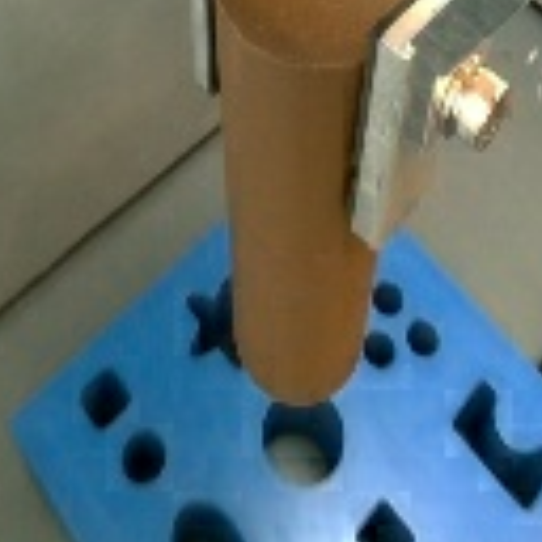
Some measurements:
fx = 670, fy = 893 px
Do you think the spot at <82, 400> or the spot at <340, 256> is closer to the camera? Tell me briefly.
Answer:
Should be the spot at <340, 256>.
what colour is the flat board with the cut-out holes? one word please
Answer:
blue
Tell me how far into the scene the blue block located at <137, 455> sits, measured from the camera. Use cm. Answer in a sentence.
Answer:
I'd estimate 35.3 centimeters.
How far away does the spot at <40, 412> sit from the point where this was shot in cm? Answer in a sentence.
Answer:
The depth is 34.4 centimeters.
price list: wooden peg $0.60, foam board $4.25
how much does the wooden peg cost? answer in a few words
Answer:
$0.60
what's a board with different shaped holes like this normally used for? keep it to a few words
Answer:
fitting matching shapes into holes
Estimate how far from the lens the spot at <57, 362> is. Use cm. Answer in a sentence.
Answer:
I'd say 41.1 centimeters.
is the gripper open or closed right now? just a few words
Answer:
closed around a cylinder
